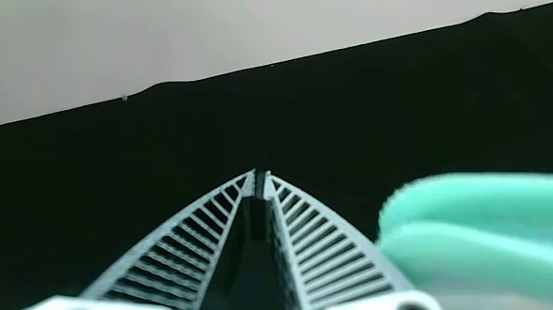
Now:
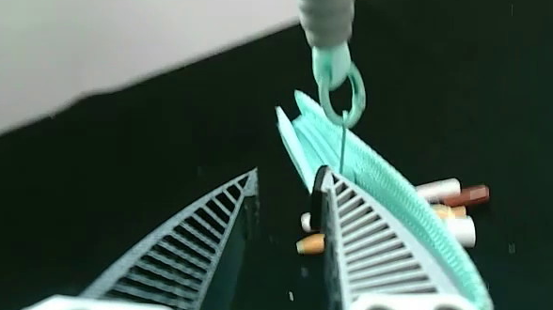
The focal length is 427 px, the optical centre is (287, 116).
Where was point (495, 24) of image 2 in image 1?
out of view
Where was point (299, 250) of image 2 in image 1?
out of view
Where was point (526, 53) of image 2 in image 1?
out of view
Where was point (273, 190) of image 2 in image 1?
hidden
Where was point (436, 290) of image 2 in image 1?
on the gripper
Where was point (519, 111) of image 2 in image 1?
out of view
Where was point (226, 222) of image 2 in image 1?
on the gripper
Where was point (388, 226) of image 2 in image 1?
on the gripper
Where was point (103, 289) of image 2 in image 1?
on the gripper
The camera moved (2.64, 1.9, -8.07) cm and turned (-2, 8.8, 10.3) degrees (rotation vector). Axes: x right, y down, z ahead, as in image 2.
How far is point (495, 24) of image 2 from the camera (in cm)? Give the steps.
In image 1: out of view, so can't triangulate
Estimated depth ≈ 51.4 cm
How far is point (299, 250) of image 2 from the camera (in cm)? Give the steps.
In image 1: out of view, so can't triangulate
Estimated depth ≈ 35.0 cm
